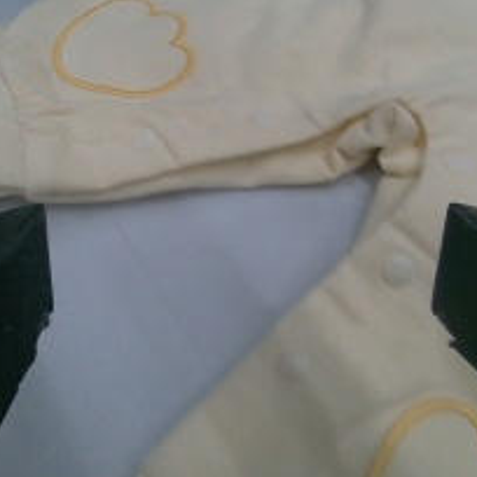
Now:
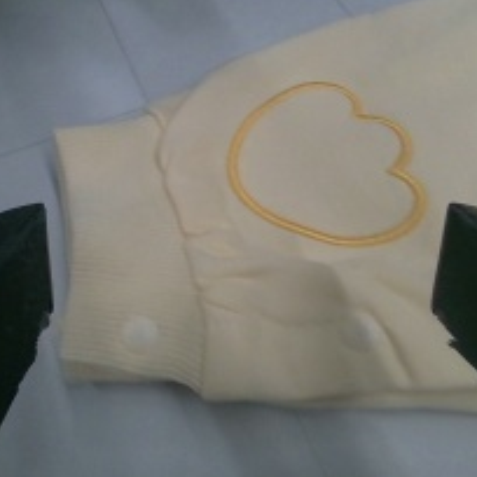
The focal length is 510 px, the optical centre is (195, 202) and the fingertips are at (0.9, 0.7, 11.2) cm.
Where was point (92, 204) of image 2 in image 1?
out of view
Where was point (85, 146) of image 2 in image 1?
out of view
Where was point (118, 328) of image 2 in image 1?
out of view
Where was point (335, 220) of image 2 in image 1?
[131, 81]
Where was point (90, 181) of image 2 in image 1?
out of view
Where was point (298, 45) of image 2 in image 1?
out of view
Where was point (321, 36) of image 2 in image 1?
out of view
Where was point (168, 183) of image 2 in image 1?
[3, 70]
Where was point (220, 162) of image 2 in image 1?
[47, 55]
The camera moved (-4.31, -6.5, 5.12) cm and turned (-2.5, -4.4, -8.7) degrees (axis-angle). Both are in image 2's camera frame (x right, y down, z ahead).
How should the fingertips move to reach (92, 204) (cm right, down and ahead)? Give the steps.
Same point in image 1: out of view, so can't triangulate
Depth: about 15.0 cm
Right of the camera = (x - centre x) * depth / focal length = (92 - 195) * 15.0 / 510 = -3.0 cm
Down from the camera = (y - centre y) * depth / focal length = (204 - 202) * 15.0 / 510 = 0.1 cm
From the fingertips = (right, down, depth) - fingertips = (-3.0, 0.1, 15.0) - (0.9, 0.7, 11.2) = (-3.9, -0.6, 3.8) cm
Between the fingers? no
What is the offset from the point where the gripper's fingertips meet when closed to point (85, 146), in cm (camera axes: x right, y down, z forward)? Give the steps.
Same point in image 1: out of view, so can't triangulate
Depth: about 16.2 cm
Right of the camera = (x - centre x) * depth / focal length = (85 - 195) * 16.2 / 510 = -3.5 cm
Down from the camera = (y - centre y) * depth / focal length = (146 - 202) * 16.2 / 510 = -1.8 cm
From the fingertips = (right, down, depth) - fingertips = (-3.5, -1.8, 16.2) - (0.9, 0.7, 11.2) = (-4.4, -2.5, 5.0) cm
Between the fingers? no
